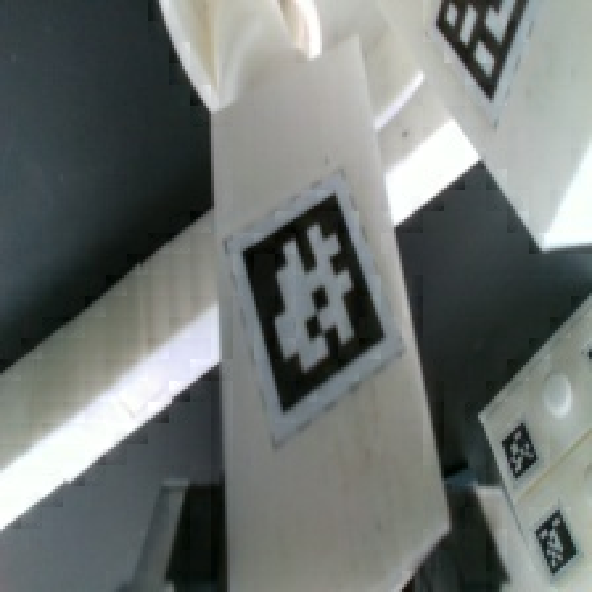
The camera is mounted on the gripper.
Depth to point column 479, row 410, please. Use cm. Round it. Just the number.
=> 36
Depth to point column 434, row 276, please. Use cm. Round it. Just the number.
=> 25
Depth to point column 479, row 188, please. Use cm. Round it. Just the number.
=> 23
